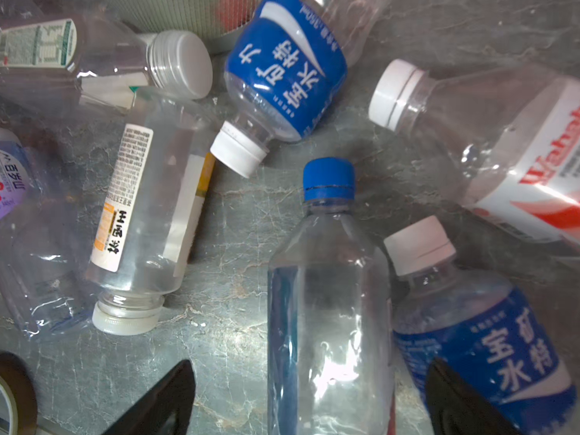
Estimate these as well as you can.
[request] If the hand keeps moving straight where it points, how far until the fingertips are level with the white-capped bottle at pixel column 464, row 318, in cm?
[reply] 1.8 cm ahead.
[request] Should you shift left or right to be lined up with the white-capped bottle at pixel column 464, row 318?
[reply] Hmm, right.
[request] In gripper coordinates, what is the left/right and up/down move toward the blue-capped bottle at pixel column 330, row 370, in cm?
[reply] Move the gripper 1.2 cm right and 2.1 cm down.
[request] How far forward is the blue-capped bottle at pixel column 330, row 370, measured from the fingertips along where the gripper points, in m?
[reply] Around 0.016 m to go.
